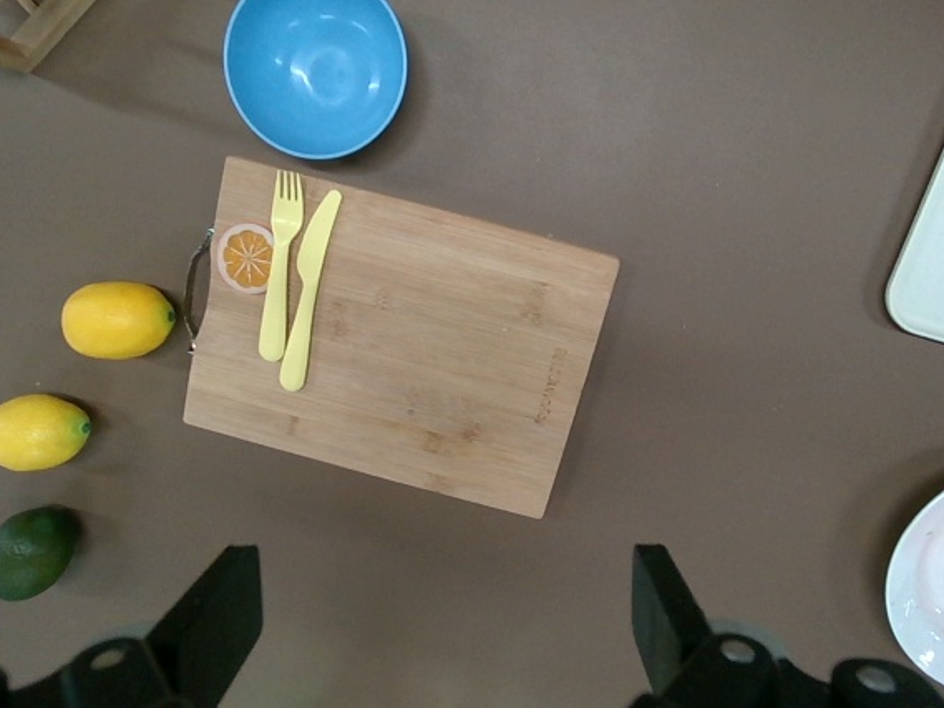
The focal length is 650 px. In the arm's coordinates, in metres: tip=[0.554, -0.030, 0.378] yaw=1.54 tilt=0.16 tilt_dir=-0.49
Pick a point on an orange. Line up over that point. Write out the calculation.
Orange: at (244, 247)
Spot straight below the gripper: (507, 288)
Gap right in the picture: about -0.215 m
Gap up in the picture: about 0.036 m
Picture right, in the arm's axes = (cos(yaw), sin(yaw)) = (cos(1.54), sin(1.54)) = (0.031, 1.000)
Picture up, in the arm's axes = (-sin(yaw), cos(yaw)) = (-1.000, 0.031)
Move = gap right * picture right + gap up * picture up = -0.215 * (0.031, 1.000) + 0.036 * (-1.000, 0.031) = (-0.043, -0.214) m
New position = tip + move = (0.554, -0.030) + (-0.043, -0.214) = (0.511, -0.244) m
Distance to move = sqrt((-0.043)^2 + (-0.214)^2) = 0.218 m
Lined up already (within 0.02 m)? 0.218 >= 0.02, so no
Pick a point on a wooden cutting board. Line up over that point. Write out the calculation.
Wooden cutting board: at (458, 322)
Spot straight below the gripper: (507, 288)
Gap right in the picture: about -0.040 m
Gap up in the picture: about -0.027 m
Picture right, in the arm's axes = (cos(yaw), sin(yaw)) = (cos(1.54), sin(1.54)) = (0.031, 1.000)
Picture up, in the arm's axes = (-sin(yaw), cos(yaw)) = (-1.000, 0.031)
Move = gap right * picture right + gap up * picture up = -0.040 * (0.031, 1.000) + (-0.027) * (-1.000, 0.031) = (0.026, -0.041) m
New position = tip + move = (0.554, -0.030) + (0.026, -0.041) = (0.580, -0.071) m
Distance to move = sqrt(0.026^2 + (-0.041)^2) = 0.049 m
Lined up already (within 0.02 m)? 0.049 >= 0.02, so no
